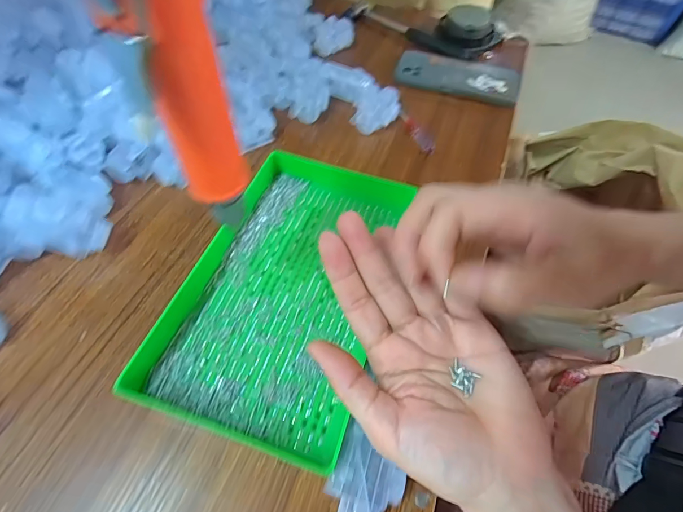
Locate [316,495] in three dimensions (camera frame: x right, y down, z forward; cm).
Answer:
(-1.6, 15.7, 24.2)

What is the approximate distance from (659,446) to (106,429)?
411 millimetres

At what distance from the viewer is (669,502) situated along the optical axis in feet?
0.833

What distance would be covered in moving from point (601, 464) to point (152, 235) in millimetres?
430

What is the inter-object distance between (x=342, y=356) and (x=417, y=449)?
0.057m

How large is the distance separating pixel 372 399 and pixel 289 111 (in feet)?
1.212

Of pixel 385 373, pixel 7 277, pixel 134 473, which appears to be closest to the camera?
pixel 385 373

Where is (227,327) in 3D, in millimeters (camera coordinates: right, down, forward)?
(-89, 56, 287)

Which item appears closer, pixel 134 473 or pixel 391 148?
pixel 134 473

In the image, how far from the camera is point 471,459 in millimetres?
171

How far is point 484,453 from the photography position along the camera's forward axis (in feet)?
0.563

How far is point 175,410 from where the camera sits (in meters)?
0.236

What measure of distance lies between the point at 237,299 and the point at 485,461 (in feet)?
0.683

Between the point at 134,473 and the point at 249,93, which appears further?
the point at 249,93

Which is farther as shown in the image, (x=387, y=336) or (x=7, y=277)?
(x=7, y=277)

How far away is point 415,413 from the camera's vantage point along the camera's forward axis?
0.181 meters

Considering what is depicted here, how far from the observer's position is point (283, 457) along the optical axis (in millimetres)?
220

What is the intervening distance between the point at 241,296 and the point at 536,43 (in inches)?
83.08

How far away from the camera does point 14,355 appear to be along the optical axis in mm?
274

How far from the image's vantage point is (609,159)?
0.552 metres

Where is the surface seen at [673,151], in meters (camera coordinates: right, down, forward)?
(0.429, -0.135, 0.480)

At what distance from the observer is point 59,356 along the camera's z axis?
0.277 meters

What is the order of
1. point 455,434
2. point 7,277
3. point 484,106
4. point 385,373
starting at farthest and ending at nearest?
point 484,106 > point 7,277 > point 385,373 > point 455,434
